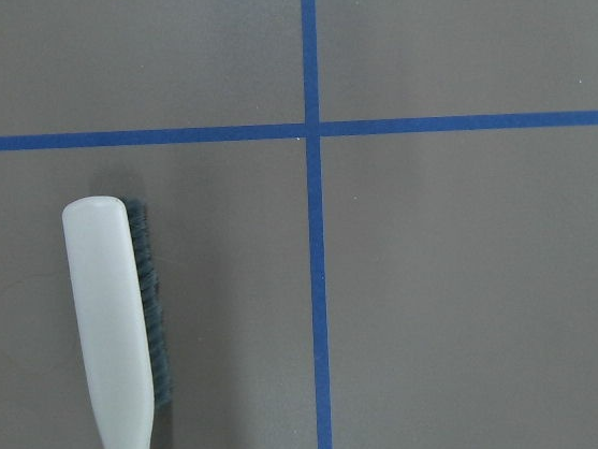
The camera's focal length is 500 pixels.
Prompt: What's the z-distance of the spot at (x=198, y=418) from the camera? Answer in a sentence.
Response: The spot at (x=198, y=418) sits about 0.34m away.

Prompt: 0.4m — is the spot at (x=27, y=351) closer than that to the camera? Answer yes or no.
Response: Yes

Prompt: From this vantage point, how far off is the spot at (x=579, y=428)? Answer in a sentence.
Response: I'd estimate 0.34m.

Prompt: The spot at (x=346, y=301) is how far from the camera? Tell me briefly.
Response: About 0.34m from the camera.

